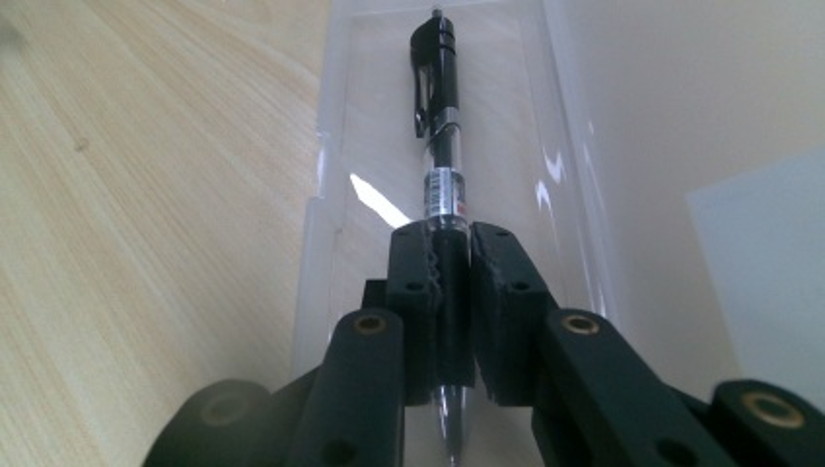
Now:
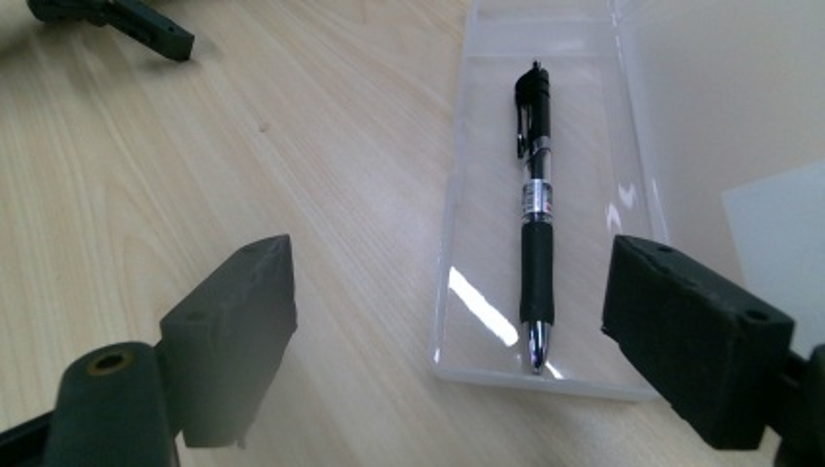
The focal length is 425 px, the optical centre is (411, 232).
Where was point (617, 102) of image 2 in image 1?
[542, 60]
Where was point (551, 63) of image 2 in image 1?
[456, 14]
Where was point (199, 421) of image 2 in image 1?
on the gripper
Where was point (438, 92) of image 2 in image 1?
[312, 70]
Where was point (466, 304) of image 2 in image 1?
hidden
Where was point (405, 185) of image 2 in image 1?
[270, 208]
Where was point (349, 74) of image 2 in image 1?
[195, 57]
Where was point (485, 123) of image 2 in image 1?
[373, 107]
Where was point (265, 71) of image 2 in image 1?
[84, 62]
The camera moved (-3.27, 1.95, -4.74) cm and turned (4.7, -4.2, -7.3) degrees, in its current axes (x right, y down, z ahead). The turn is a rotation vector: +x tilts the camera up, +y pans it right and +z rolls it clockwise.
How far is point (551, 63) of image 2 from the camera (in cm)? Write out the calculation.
Same point in image 1: (456, 14)
Lens distortion: small
Corrected for the turn = (456, 14) rotated by (-4.7, 4.2, 7.3) degrees = (510, 63)
Parallax in x = 510 - 551 = -41 px
Pixels from centre = 510 - 411 = 99 px
Depth = (focal length * move right - pixels from centre * move ahead) / parallax = (425 * (-3.27) - 99 * (-4.74)) / (-41) = (-1389.75 - (-469.26)) / (-41) = -920.49 / (-41) = 22.5 cm
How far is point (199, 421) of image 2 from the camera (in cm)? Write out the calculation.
Same point in image 1: it moves with the camera, so can't triangulate
Depth by eye ≈ 6.5 cm
